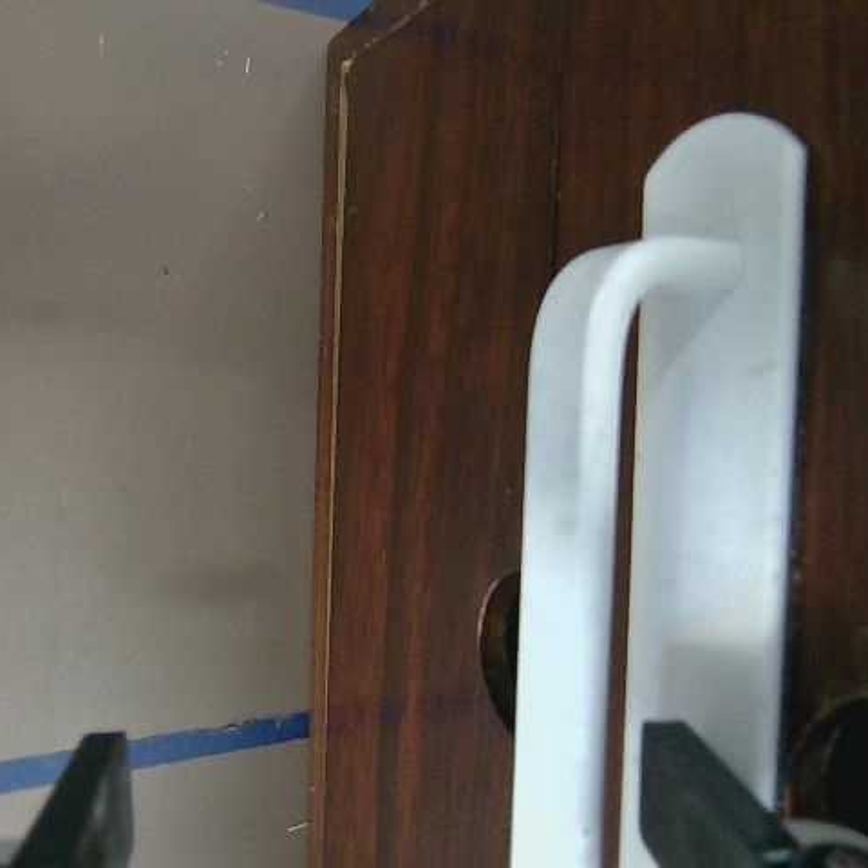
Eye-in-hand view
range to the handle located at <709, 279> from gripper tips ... 0.101 m.
